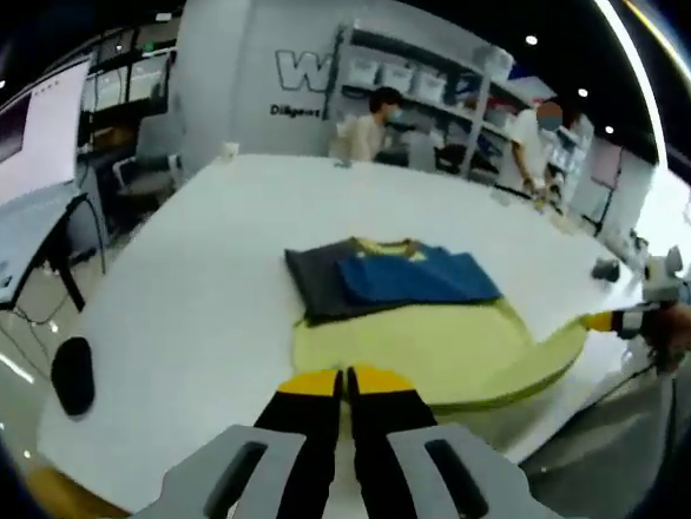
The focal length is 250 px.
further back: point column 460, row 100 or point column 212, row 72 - point column 460, row 100
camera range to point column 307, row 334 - 0.3m
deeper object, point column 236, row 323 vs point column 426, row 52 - point column 426, row 52
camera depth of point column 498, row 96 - 2.2m
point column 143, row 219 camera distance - 1.6m
